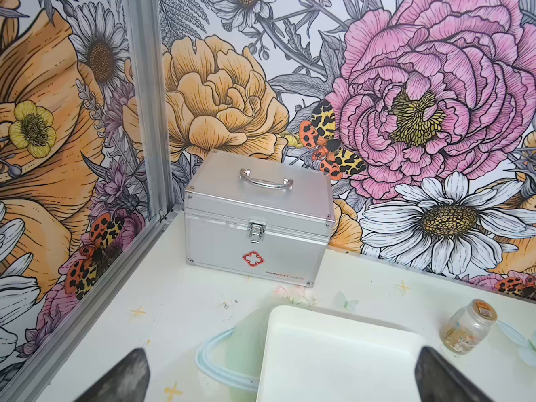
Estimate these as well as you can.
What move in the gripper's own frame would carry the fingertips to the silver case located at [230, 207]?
The hand-frame displacement from the fingertips to the silver case located at [230, 207] is 91mm left, 109mm down and 340mm forward.
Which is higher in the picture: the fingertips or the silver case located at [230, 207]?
The silver case located at [230, 207] is higher in the picture.
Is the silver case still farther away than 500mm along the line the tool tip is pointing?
No
